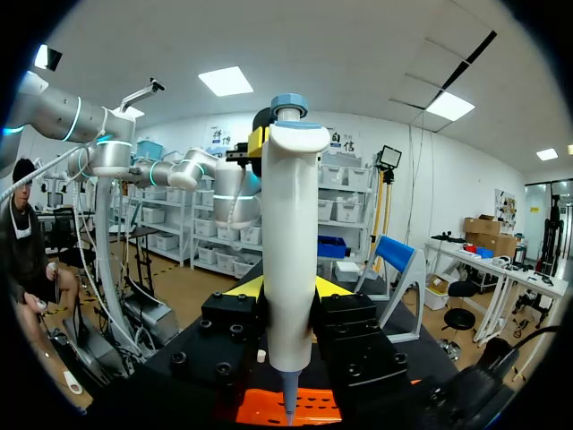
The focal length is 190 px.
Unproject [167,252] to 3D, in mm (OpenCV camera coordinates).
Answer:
(-2019, 703, 2592)

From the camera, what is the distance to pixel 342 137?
8.687 feet

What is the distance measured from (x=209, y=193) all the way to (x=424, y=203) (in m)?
3.284

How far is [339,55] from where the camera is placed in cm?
137.2

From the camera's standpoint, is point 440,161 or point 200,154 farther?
point 440,161

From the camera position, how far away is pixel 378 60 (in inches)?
51.35

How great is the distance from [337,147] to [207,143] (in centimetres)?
219.7

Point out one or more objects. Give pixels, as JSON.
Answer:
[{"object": "white pipette", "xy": [289, 243]}]

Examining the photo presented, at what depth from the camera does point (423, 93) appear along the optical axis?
1.565 metres

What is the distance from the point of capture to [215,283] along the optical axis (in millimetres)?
2153

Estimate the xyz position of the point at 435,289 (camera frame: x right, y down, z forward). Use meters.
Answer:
(1.802, 0.995, 1.667)

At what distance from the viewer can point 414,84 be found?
4.834ft

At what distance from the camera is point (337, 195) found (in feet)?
8.273

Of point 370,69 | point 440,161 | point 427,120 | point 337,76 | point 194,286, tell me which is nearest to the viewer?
point 370,69

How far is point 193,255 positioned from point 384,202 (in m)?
2.930

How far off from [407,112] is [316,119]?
4.762ft

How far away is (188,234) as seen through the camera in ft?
8.832

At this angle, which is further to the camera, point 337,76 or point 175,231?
point 175,231
